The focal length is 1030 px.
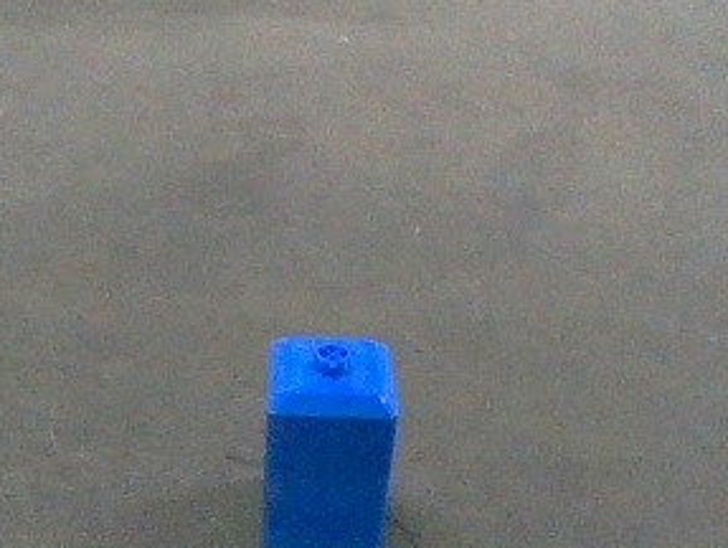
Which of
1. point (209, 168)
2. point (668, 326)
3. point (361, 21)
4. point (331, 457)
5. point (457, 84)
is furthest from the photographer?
point (361, 21)

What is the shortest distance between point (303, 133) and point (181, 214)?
16.9 centimetres

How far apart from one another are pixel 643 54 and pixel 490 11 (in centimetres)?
18.2

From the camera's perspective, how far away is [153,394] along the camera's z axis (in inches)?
18.18

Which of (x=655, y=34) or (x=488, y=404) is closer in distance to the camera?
(x=488, y=404)

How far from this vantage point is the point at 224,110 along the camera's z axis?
31.68 inches

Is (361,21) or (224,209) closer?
(224,209)

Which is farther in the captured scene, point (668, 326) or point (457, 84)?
point (457, 84)

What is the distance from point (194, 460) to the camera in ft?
1.390

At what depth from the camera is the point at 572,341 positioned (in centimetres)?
53.9

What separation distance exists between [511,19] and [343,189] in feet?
1.669

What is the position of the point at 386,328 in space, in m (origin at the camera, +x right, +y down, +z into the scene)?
(0.010, 0.029, 0.531)

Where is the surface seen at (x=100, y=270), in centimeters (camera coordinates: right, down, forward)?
(-14.8, -0.2, 56.2)

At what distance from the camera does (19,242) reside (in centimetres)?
58.2

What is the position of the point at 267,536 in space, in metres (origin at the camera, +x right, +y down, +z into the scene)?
(-0.036, 0.098, 0.375)

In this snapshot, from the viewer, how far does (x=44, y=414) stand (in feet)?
1.454

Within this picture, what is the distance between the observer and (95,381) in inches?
18.43

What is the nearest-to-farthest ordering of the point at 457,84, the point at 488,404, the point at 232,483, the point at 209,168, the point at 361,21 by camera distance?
the point at 232,483, the point at 488,404, the point at 209,168, the point at 457,84, the point at 361,21

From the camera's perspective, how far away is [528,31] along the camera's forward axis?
1070 millimetres

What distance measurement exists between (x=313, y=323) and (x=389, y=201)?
16.9 cm

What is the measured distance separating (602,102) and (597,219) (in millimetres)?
243

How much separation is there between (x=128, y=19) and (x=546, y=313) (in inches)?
24.21

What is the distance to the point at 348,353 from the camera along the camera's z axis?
1.203ft
